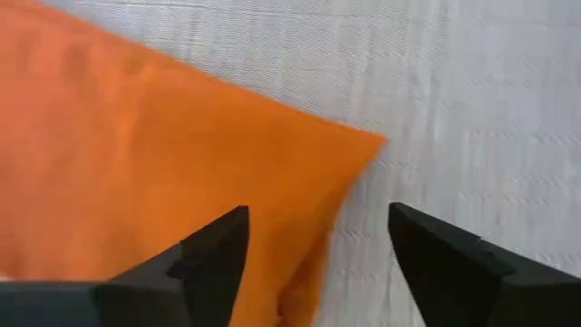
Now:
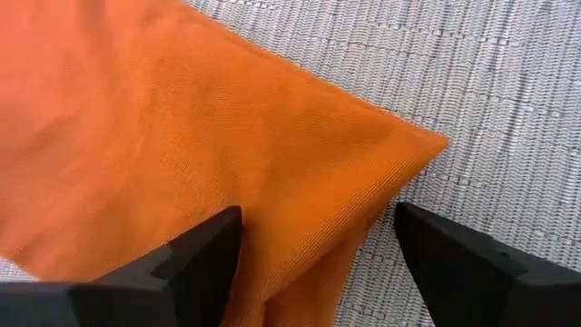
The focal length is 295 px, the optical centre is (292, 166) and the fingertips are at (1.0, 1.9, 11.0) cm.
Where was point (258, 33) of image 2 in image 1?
[227, 69]
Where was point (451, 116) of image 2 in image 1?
[387, 117]
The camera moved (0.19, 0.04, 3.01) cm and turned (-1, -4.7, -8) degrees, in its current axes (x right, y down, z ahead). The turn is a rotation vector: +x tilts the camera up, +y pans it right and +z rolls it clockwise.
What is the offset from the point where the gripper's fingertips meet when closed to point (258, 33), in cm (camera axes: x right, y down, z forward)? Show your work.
Same point in image 1: (227, 69)
Lens distortion: small
Corrected for the turn = (227, 69) rotated by (1, 4.7, 8) degrees = (266, 58)
Disparity in y = 58 - 33 = 25 px
Pixels from centre = 58 - 166 = -108 px
Depth = (focal length · move down - pixels from centre · move ahead) / disparity = (295 · 0.04 - (-108) · 3.01) / 25 = (11.8 - (-325.08)) / 25 = 336.88 / 25 = 13.5 cm
Right of the camera = (x - centre x) · depth / focal length = (258 - 292) · 13.5 / 295 = -1.6 cm
Down from the camera = (y - centre y) · depth / focal length = (33 - 166) · 13.5 / 295 = -6.1 cm
Offset = (right, down, depth) - fingertips = (-1.6, -6.1, 13.5) - (1.0, 1.9, 11.0) = (-2.6, -8.0, 2.5) cm
Would the fingertips close on that exact spot? no
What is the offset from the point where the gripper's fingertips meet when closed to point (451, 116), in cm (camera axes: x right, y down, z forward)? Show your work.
Same point in image 1: (387, 117)
Lens distortion: small
Corrected for the turn = (387, 117) rotated by (1, 4.7, 8) degrees = (421, 126)
Disparity in x = 421 - 451 = -30 px
Pixels from centre = 421 - 292 = 129 px
Depth = (focal length · move right - pixels from centre · move ahead) / disparity = (295 · 0.19 - 129 · 3.01) / (-30) = (56.05 - 388.29) / (-30) = -332.24 / (-30) = 11.1 cm
Right of the camera = (x - centre x) · depth / focal length = (451 - 292) · 11.1 / 295 = 6.0 cm
Down from the camera = (y - centre y) · depth / focal length = (116 - 166) · 11.1 / 295 = -1.9 cm
Offset = (right, down, depth) - fingertips = (6.0, -1.9, 11.1) - (1.0, 1.9, 11.0) = (5.0, -3.8, 0.1) cm
Would the fingertips close on that exact spot? no
